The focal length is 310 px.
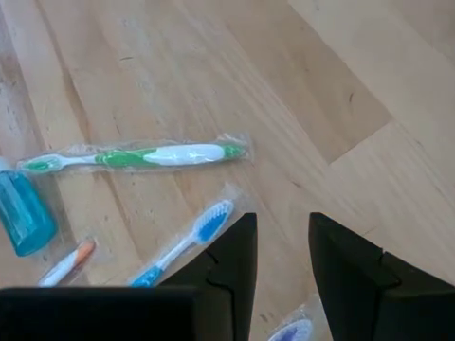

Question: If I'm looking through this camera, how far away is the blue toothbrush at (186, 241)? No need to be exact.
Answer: 206 mm

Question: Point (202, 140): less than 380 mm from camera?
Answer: Yes

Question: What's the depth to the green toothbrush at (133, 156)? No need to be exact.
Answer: 234 mm

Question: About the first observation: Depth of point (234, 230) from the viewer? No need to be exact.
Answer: 87 mm

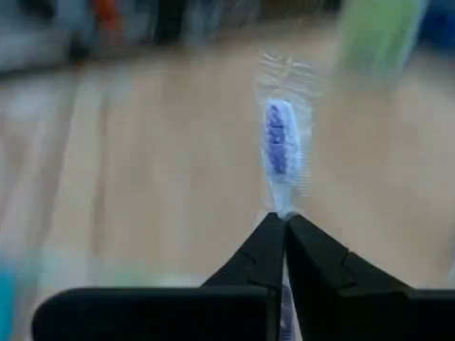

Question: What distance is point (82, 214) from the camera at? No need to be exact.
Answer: 298 mm

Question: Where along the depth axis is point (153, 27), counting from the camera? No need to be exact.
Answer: 574 mm

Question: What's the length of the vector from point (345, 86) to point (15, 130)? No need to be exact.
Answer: 454 mm

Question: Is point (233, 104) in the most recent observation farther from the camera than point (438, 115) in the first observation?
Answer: Yes

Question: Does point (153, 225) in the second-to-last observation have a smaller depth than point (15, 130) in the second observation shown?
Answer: Yes

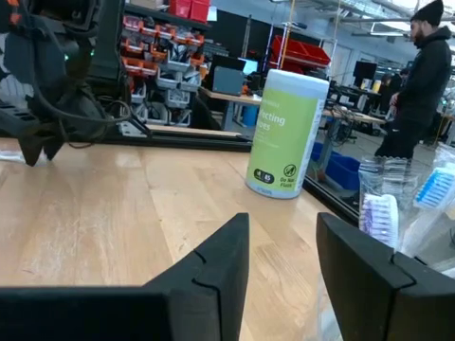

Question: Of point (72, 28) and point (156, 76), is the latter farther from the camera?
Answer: Yes

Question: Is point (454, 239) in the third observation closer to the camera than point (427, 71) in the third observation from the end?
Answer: No

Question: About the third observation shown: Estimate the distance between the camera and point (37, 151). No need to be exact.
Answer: 474 mm

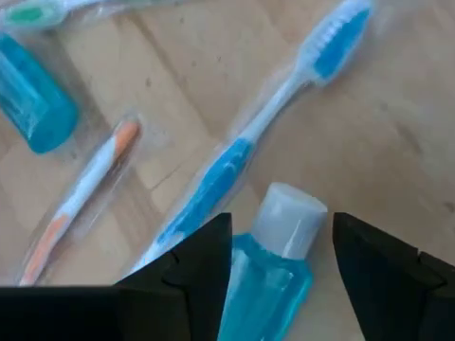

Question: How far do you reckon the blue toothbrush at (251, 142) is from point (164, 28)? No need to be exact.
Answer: 70 mm

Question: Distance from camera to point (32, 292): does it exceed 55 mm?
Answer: No

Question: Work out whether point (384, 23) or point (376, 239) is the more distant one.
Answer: Point (384, 23)

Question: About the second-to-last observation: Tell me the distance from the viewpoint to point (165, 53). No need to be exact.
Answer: 2129 mm

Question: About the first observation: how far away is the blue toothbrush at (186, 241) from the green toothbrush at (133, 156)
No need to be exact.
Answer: 77 mm

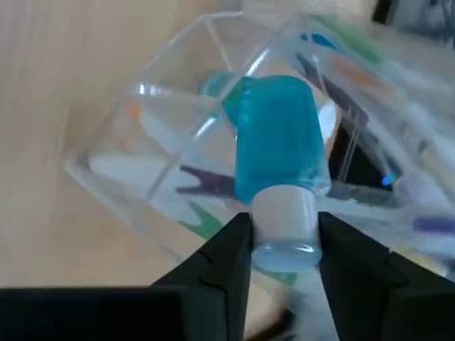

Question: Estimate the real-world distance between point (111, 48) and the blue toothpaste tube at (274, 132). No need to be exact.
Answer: 116 mm

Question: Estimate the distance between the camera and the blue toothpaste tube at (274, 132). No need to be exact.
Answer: 106 mm

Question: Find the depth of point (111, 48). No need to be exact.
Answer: 171 mm

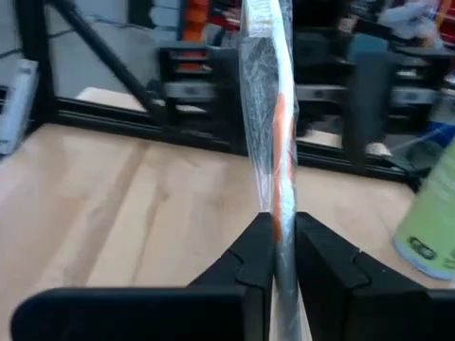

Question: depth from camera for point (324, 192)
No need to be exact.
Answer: 544 mm

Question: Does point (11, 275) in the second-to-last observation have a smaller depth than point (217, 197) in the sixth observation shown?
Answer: Yes

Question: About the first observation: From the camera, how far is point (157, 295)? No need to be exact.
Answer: 35 mm

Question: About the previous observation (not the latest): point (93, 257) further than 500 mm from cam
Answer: No

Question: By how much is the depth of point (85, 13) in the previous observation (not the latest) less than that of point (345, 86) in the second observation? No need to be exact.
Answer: 270 mm

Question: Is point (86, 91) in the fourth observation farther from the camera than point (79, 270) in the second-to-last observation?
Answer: No

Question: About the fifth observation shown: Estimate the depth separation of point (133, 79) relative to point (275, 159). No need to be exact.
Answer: 83 mm

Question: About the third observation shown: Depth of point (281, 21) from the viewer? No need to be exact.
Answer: 4948 mm

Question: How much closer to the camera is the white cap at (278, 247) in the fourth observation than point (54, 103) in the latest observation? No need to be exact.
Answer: 449 mm

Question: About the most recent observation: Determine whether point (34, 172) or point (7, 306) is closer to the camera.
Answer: Point (7, 306)

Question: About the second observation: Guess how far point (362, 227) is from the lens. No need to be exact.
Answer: 249 mm

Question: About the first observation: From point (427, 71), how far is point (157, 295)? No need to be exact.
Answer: 207 mm

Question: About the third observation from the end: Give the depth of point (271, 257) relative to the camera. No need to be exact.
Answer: 112 mm

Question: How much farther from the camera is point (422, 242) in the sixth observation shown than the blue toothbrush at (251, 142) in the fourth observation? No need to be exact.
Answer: 283 mm

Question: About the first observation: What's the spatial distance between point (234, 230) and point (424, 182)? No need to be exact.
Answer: 133 mm

